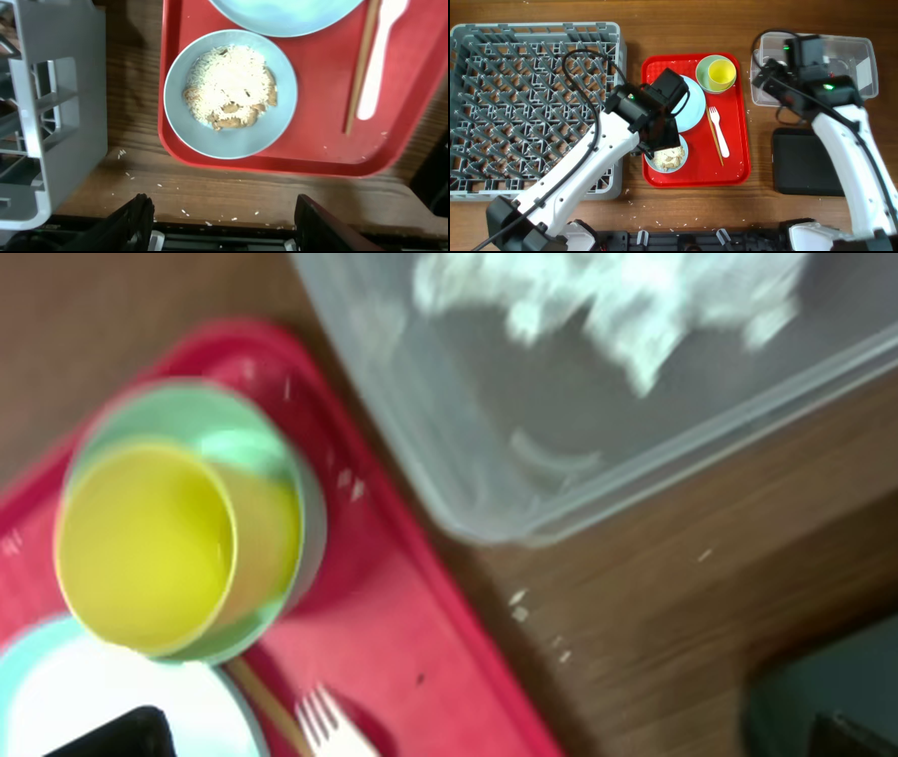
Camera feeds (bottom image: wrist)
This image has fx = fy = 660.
Am I, at my fingertips, closer than 0.34 metres to the green bowl seen at 259,450? (Y/N) -> Y
Am I, at my fingertips, closer than 0.5 metres to the yellow cup seen at 152,546? (Y/N) -> Y
